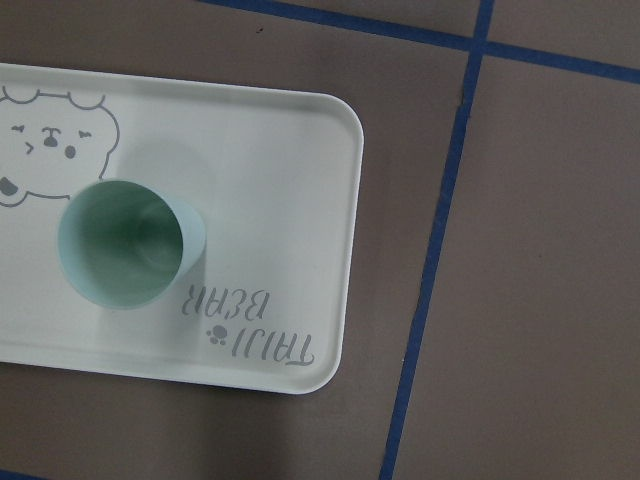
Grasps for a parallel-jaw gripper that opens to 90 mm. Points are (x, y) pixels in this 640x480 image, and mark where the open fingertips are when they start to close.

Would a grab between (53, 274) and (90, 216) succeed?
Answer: No

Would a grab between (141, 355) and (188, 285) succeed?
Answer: No

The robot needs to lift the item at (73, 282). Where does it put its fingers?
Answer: [[103, 331], [154, 262]]

